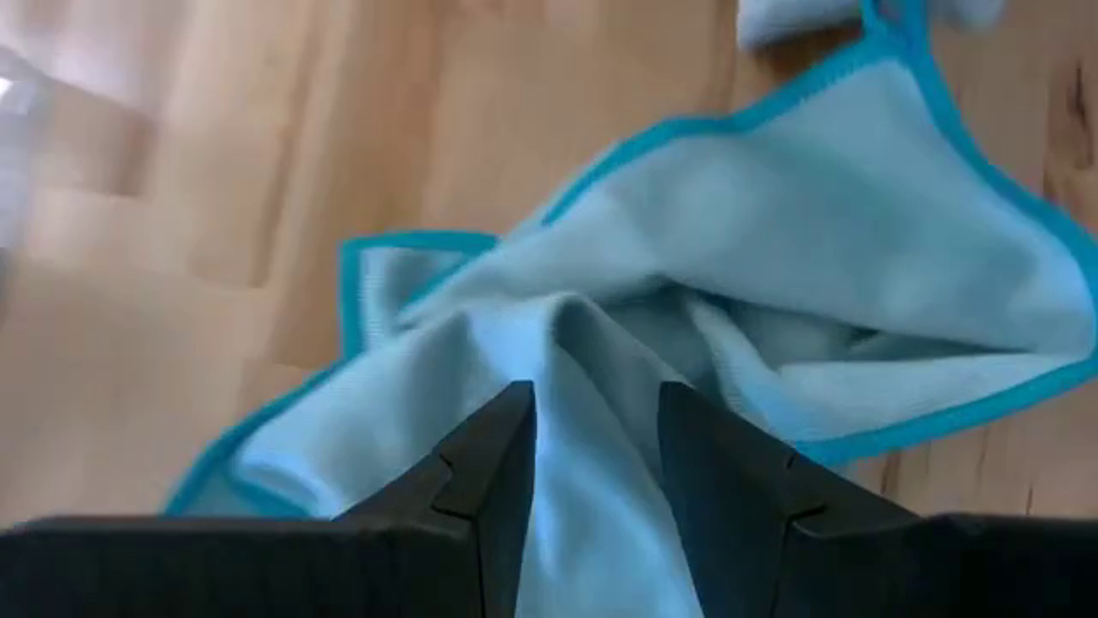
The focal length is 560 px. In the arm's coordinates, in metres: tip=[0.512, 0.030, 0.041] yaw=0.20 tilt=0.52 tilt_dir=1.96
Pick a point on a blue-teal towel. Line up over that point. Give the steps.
Blue-teal towel: pixel (807, 258)
Going straight down, the gripper lands at: (605, 410)
Gap right in the picture ≈ 0.050 m
Gap up in the picture ≈ 0.037 m
Picture right, in the arm's axes = (cos(yaw), sin(yaw)) = (cos(0.20), sin(0.20)) = (0.980, 0.199)
Picture up, in the arm's axes = (-sin(yaw), cos(yaw)) = (-0.199, 0.980)
Move = gap right * picture right + gap up * picture up = 0.050 * (0.980, 0.199) + 0.037 * (-0.199, 0.980) = (0.042, 0.046) m
Goal = tip + move = (0.512, 0.030) + (0.042, 0.046) = (0.554, 0.076) m
Distance to move = sqrt(0.042^2 + 0.046^2) = 0.062 m
Lined up already (within 0.02 m)? 0.062 >= 0.02, so no
